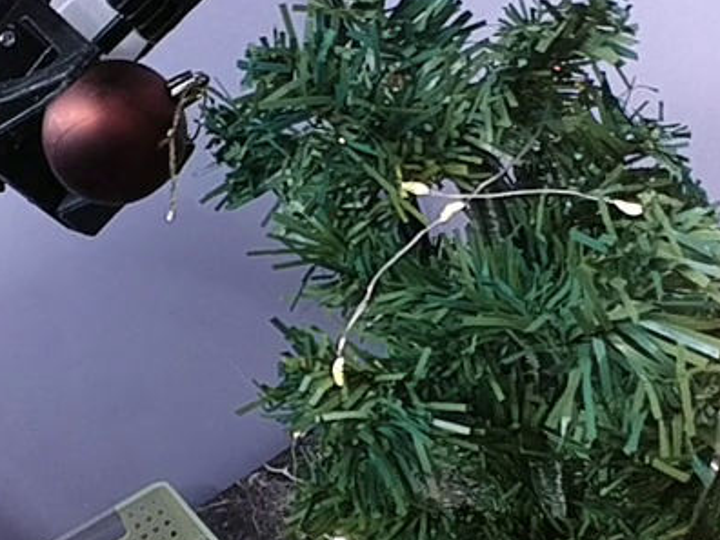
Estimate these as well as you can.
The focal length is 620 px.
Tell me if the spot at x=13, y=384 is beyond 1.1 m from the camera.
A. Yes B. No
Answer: B.
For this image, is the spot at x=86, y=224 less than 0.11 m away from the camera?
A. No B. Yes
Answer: A.
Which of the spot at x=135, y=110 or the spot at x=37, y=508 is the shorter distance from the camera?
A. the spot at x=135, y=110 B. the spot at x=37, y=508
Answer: A.
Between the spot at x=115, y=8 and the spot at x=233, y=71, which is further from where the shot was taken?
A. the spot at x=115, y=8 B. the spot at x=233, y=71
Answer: B.
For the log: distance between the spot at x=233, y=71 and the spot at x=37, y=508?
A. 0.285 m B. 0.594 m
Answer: B.
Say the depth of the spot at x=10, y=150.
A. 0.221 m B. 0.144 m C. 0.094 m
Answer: A.
